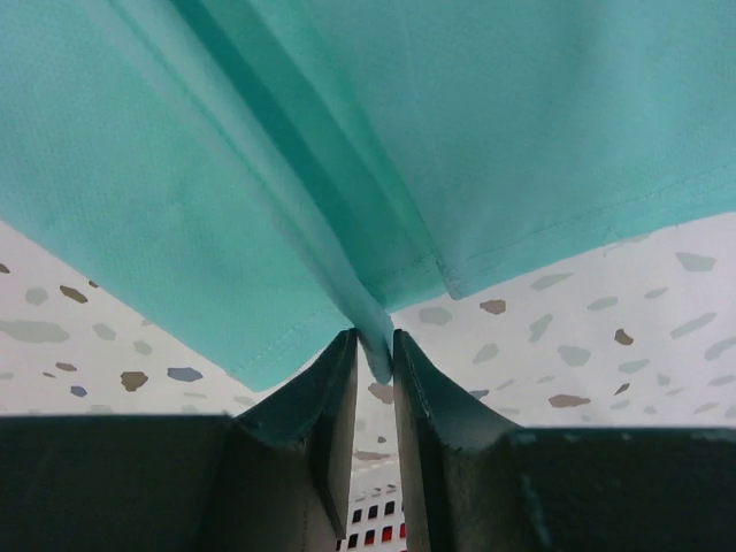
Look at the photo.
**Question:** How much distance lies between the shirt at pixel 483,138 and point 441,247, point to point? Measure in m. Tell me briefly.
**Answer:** approx 0.033 meters

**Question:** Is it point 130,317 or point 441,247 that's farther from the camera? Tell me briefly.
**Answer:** Probably point 130,317.

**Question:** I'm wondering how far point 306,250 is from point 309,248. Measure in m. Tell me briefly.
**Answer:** roughly 0.001 meters

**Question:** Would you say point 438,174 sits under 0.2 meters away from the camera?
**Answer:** yes

